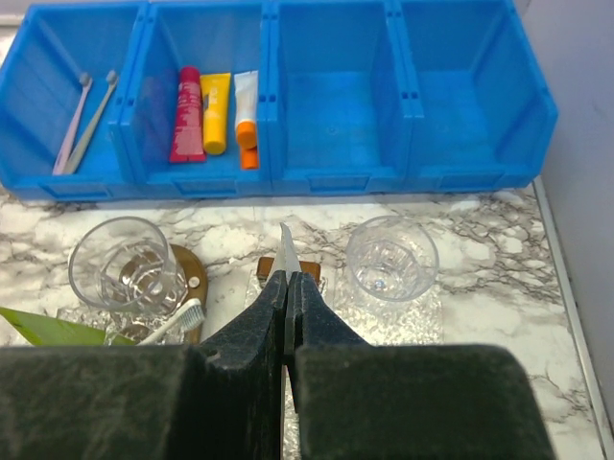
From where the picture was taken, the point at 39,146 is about forty-six centimetres away.
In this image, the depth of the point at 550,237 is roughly forty-five centimetres.
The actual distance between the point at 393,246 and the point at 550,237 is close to nineteen centimetres.
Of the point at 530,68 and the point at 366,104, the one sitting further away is the point at 366,104.
